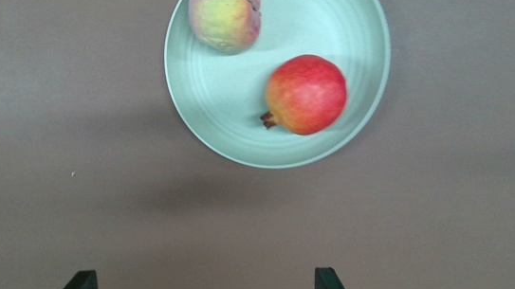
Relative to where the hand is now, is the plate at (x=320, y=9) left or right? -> right
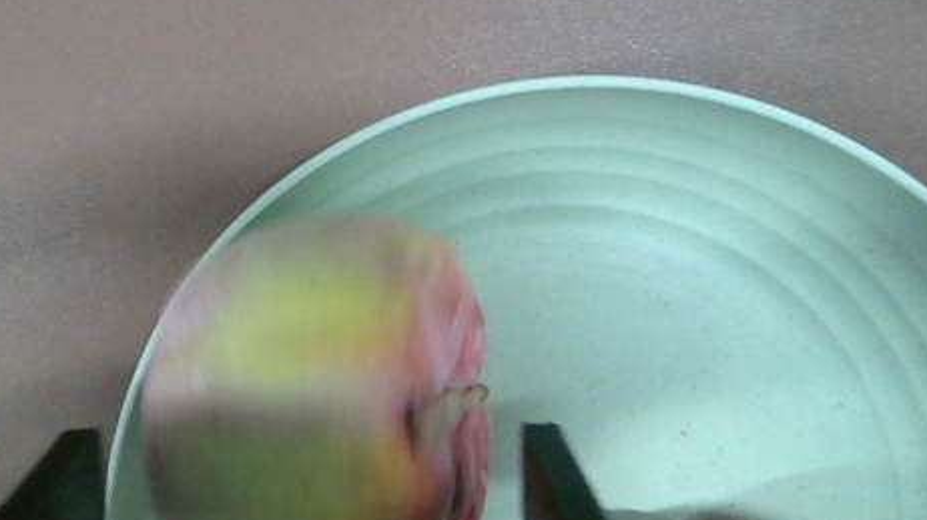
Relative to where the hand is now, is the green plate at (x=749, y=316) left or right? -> right
